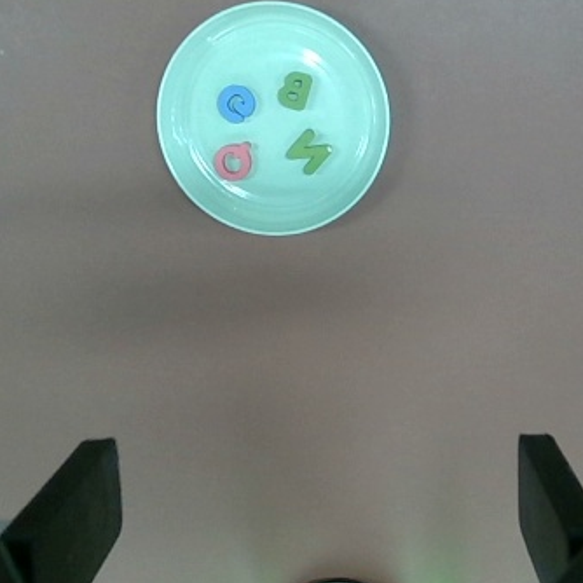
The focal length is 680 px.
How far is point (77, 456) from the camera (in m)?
0.14
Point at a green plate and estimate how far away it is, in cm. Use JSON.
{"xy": [273, 95], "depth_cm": 58.7}
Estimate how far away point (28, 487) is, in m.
0.68
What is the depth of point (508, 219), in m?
0.61
